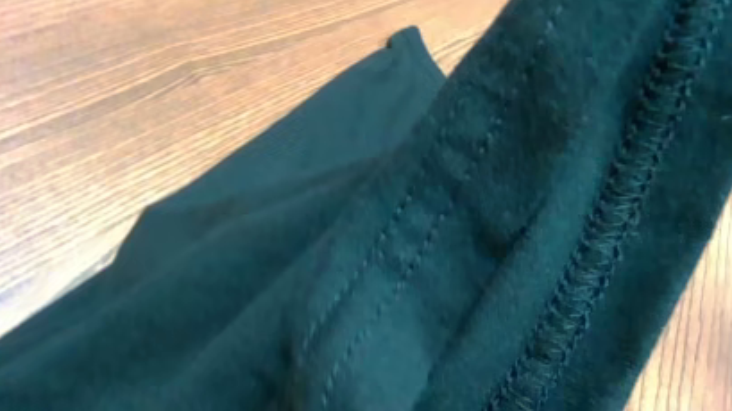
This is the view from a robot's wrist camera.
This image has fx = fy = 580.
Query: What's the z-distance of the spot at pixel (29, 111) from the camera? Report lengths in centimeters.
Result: 39.9 centimeters
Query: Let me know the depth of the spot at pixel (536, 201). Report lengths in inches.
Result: 3.2 inches
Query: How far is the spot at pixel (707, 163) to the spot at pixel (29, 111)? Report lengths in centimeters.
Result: 41.8 centimeters
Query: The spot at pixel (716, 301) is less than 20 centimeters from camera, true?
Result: No
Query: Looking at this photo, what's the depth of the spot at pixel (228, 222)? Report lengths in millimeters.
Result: 351 millimeters
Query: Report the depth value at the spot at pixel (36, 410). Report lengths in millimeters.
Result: 252 millimeters
